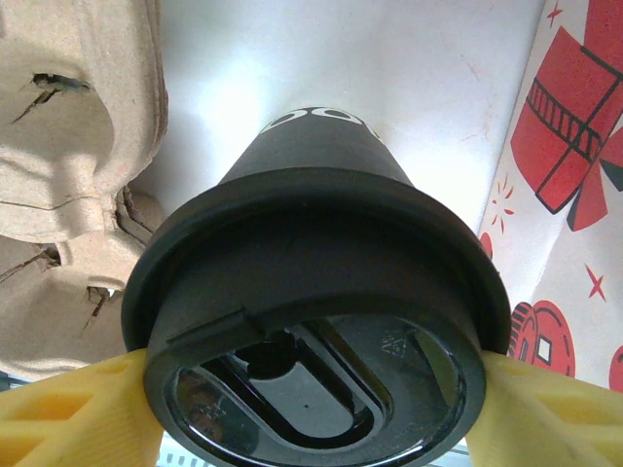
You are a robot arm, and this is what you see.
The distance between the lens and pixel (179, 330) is seven centimetres.
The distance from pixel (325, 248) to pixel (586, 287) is ten centimetres.
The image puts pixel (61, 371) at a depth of eighteen centimetres.
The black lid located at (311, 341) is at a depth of seven centimetres.
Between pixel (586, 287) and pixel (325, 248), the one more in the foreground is pixel (325, 248).
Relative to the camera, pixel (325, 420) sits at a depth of eight centimetres.
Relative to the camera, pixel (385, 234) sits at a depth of seven centimetres.
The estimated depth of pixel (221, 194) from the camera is seven centimetres.
